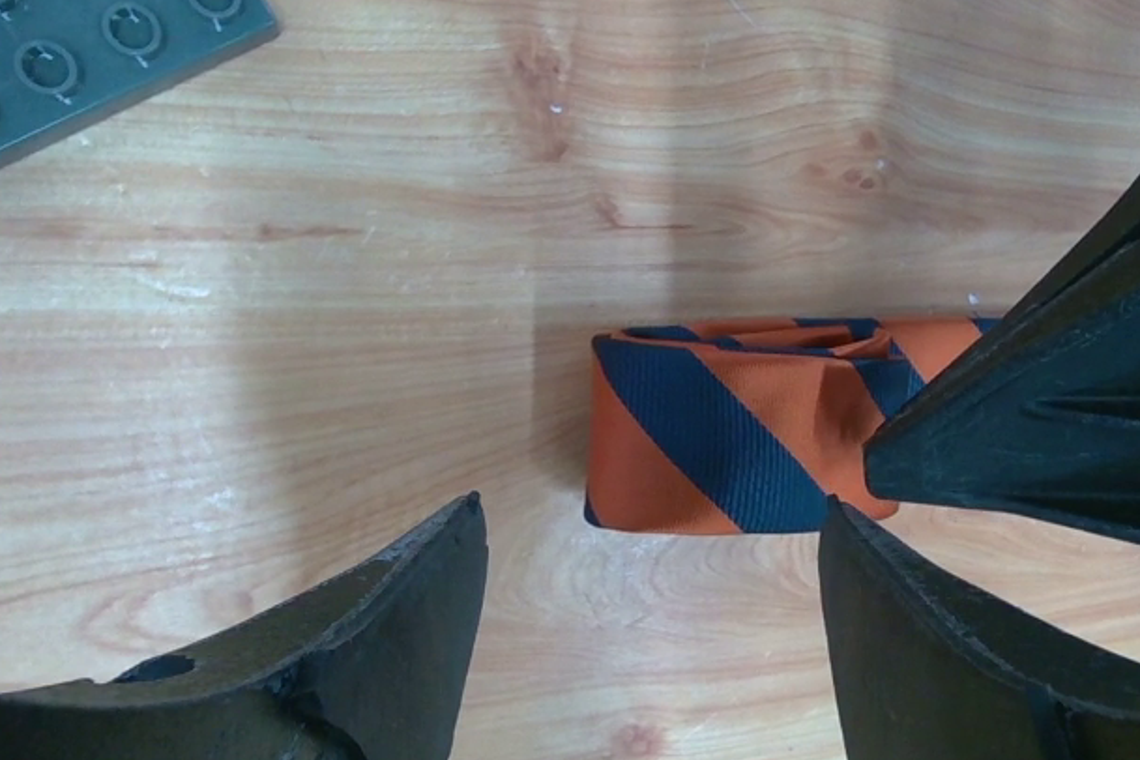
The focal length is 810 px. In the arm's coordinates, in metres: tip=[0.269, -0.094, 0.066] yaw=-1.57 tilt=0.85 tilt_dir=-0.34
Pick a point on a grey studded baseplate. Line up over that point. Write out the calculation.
Grey studded baseplate: at (8, 53)
Going straight down, the gripper lands at: (602, 485)
Error right in the picture ≈ -0.108 m
Error up in the picture ≈ 0.082 m
Picture right, in the arm's axes = (cos(yaw), sin(yaw)) = (cos(-1.57), sin(-1.57)) = (0.001, -1.000)
Picture up, in the arm's axes = (-sin(yaw), cos(yaw)) = (1.000, 0.001)
Move = error right · picture right + error up · picture up = -0.108 · (0.001, -1.000) + 0.082 · (1.000, 0.001) = (0.082, 0.108) m
Target = tip + move = (0.269, -0.094) + (0.082, 0.108) = (0.351, 0.014) m
Distance to move = √(0.082² + 0.108²) = 0.136 m
Lined up before moving (within 0.02 m)? 0.136 ≥ 0.02, so no
